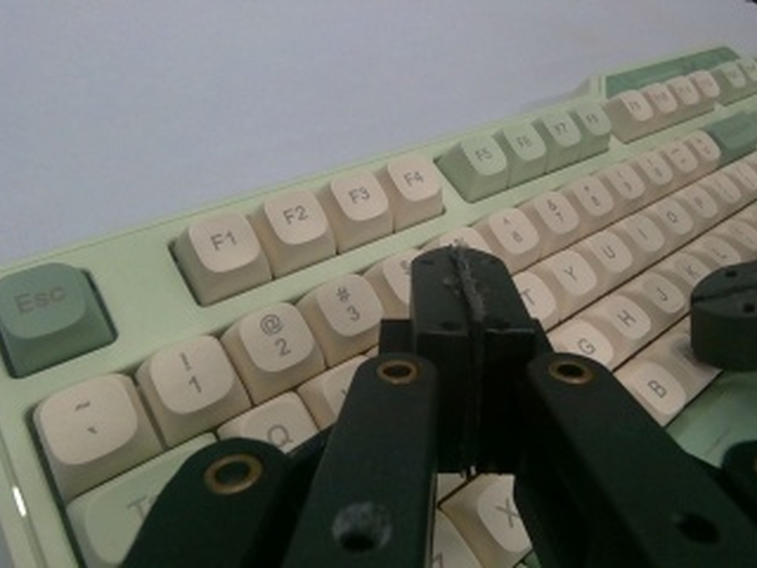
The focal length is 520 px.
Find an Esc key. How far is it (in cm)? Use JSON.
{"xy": [48, 315], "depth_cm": 9.9}
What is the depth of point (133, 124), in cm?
18.7
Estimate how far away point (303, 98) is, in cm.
22.0
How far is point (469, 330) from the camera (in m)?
0.078
